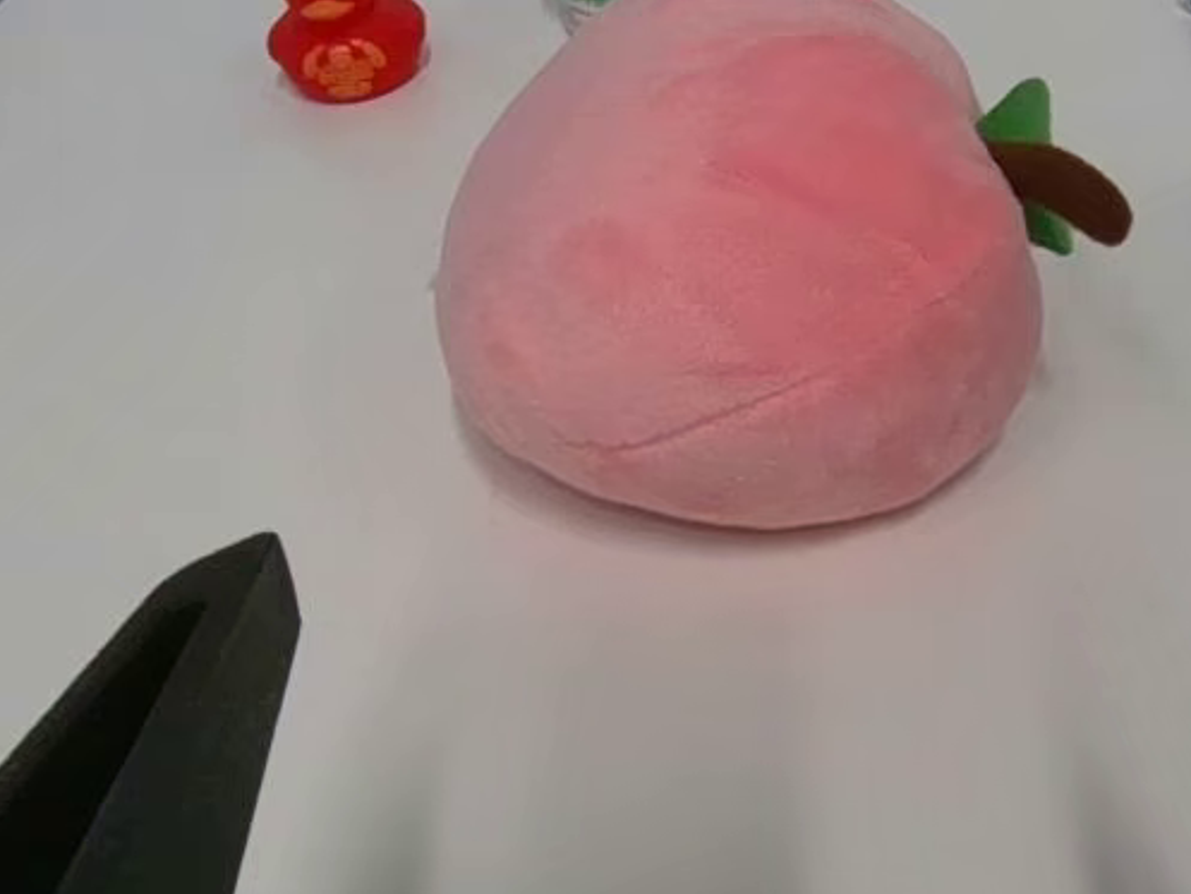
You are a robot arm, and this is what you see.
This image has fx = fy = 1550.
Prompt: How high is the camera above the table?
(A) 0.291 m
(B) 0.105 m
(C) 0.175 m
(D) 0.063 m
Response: C

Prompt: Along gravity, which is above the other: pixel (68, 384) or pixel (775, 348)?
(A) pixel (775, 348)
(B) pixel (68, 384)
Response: A

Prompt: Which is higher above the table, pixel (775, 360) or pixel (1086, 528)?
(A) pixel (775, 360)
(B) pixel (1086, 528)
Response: A

